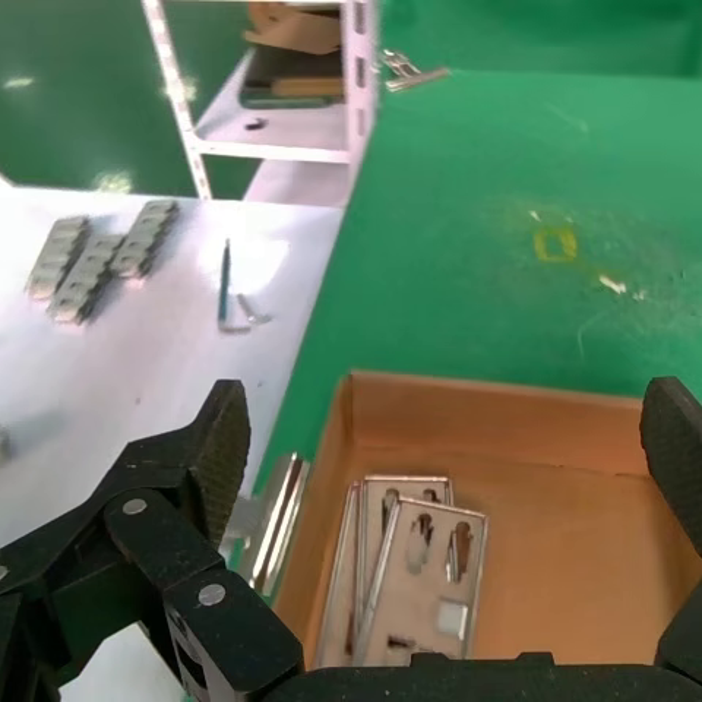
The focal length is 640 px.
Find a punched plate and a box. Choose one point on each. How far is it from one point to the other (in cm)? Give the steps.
Punched plate: pixel (421, 607), depth ~ 29.2 cm
Box: pixel (593, 566), depth ~ 30.5 cm
Gap across the image ~ 8.4 cm
Depth gap = 30.5 - 29.2 = 1.3 cm
Straight-line distance = sqrt(gap across the image**2 + depth gap**2) = sqrt(8.4**2 + 1.3**2) = 8.5 cm
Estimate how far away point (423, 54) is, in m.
1.135
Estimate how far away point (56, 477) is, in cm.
46.4
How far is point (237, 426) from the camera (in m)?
0.147
